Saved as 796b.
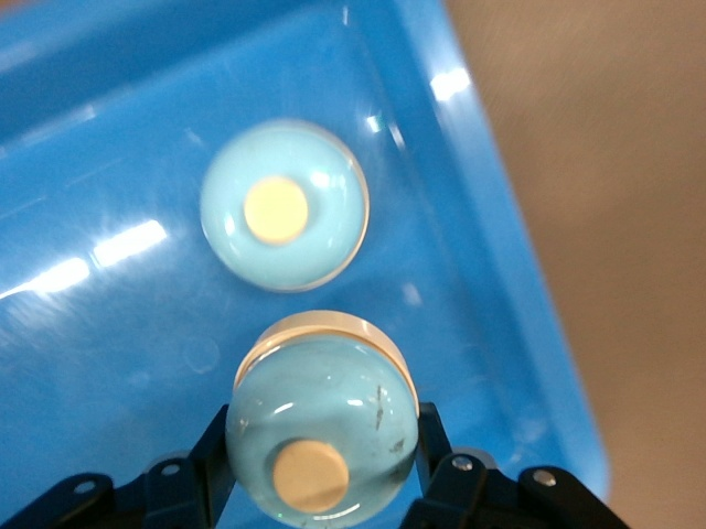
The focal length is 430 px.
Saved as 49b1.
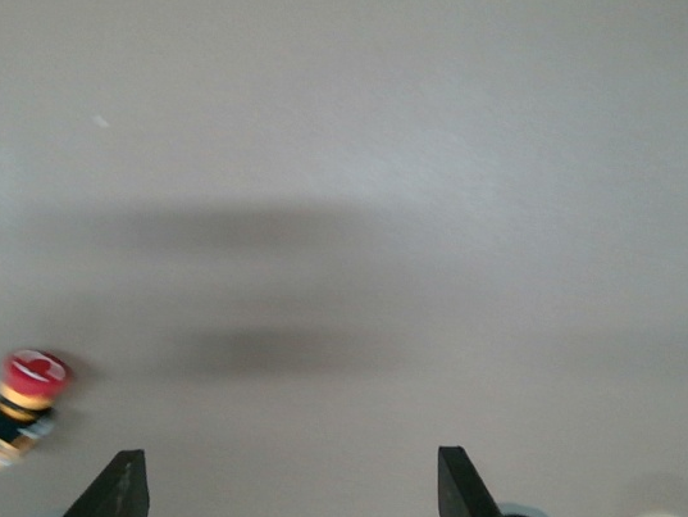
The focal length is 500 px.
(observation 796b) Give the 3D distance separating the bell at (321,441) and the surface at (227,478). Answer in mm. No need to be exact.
My estimate is 42mm.

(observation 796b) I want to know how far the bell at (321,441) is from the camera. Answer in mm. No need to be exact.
It's roughly 114mm from the lens.

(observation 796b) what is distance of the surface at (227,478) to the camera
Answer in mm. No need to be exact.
134mm from the camera.

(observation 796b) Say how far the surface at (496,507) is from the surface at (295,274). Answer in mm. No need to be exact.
90mm or so.

